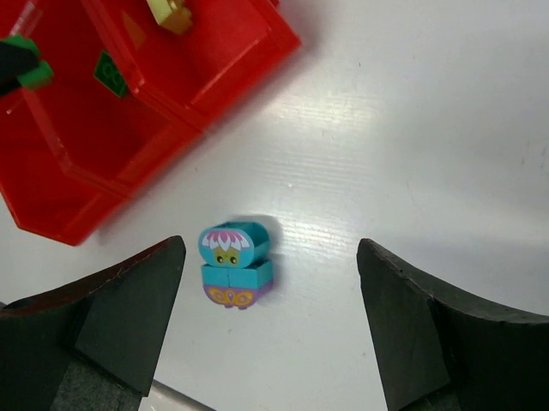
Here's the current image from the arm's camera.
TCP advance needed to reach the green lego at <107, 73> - 10.0 inches.
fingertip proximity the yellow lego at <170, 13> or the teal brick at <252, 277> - The teal brick.
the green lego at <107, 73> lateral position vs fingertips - Left by 7.2 inches.
